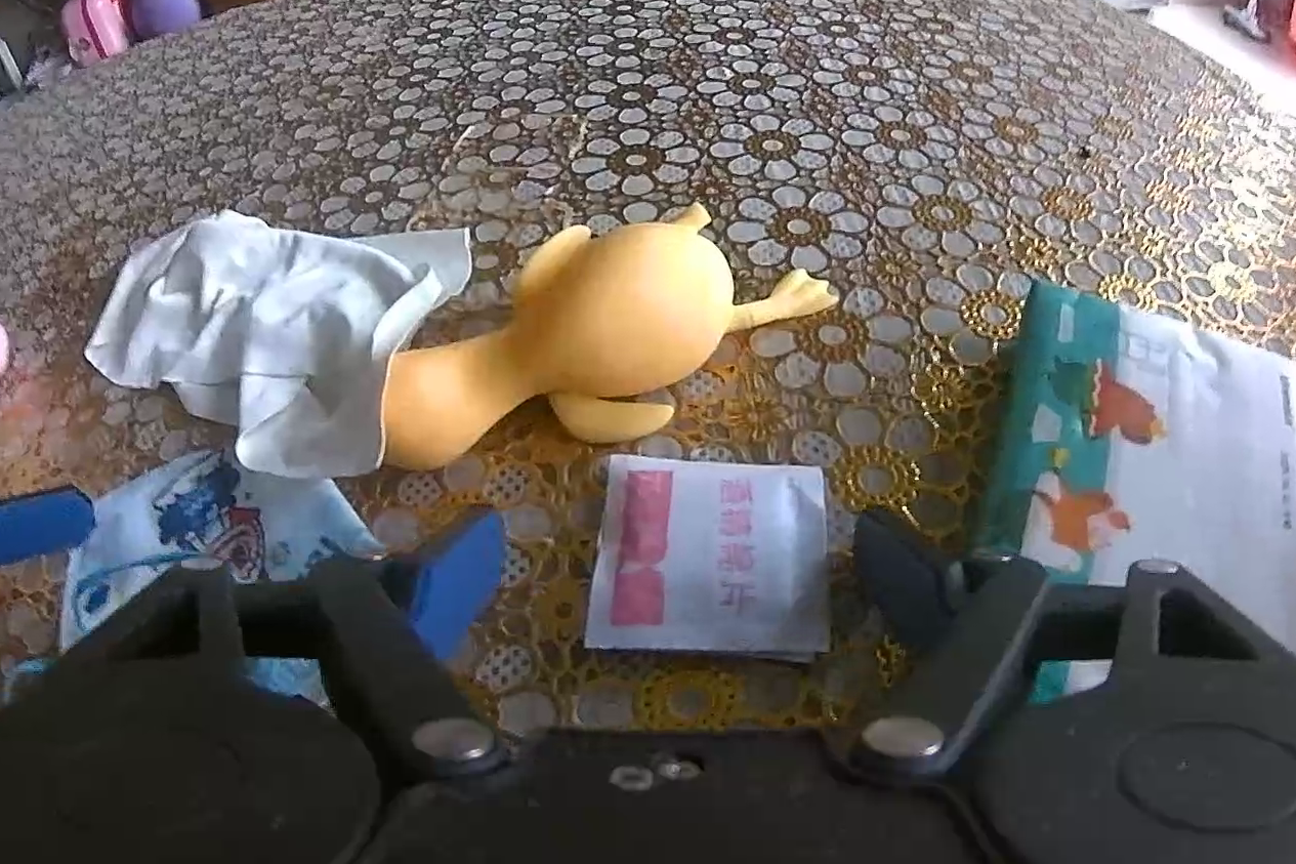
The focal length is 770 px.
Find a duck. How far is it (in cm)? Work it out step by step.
Pixel: (595, 340)
Edges: (413, 470), (721, 251)
Span in the image = sqrt((721 - 413)**2 + (470 - 251)**2) = 378 px
Physical span ~ 9.3 cm
Distance from the camera = focal length * physical span / span in the image = 770 * 9.3 / 378 = 18.9 cm
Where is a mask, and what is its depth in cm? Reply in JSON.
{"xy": [185, 535], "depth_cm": 16.6}
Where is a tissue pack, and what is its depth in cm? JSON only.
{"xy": [1148, 422], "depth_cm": 15.2}
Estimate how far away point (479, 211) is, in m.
0.255
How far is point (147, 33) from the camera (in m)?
1.221
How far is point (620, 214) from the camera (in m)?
0.249
